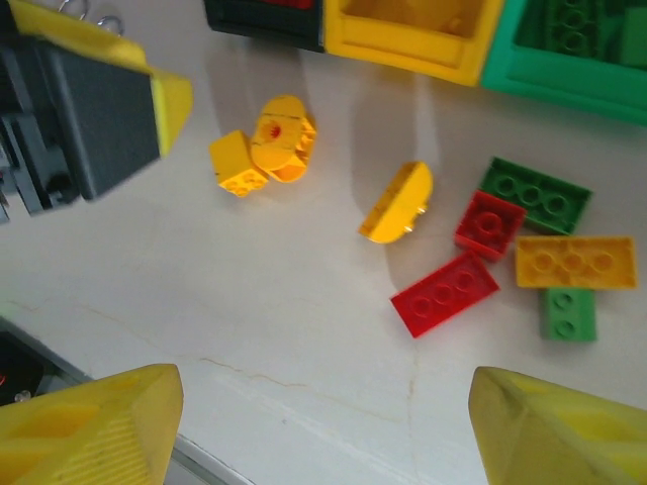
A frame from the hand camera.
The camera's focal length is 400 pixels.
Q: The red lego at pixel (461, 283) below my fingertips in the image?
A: no
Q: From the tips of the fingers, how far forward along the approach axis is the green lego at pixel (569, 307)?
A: 0.121 m
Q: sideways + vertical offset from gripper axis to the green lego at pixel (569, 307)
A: right by 0.142 m, down by 0.065 m
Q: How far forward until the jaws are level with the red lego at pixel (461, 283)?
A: 0.153 m
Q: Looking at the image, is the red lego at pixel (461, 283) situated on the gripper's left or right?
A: right
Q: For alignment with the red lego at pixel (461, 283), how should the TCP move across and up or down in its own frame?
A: right by 0.089 m, down by 0.069 m
